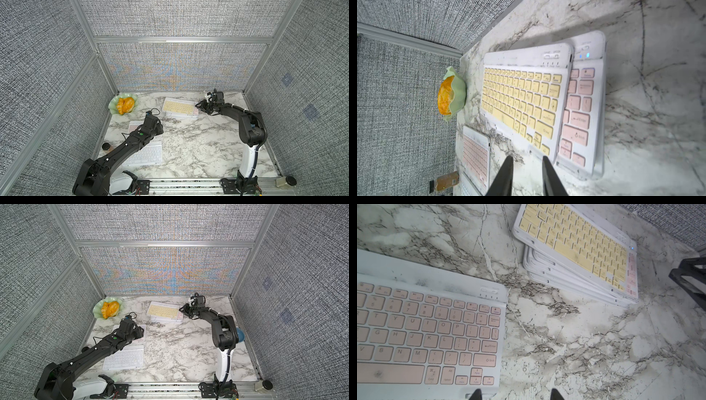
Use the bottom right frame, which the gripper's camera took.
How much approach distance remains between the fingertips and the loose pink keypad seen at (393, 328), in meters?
0.074 m

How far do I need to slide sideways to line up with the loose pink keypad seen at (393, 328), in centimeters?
13.5 cm left

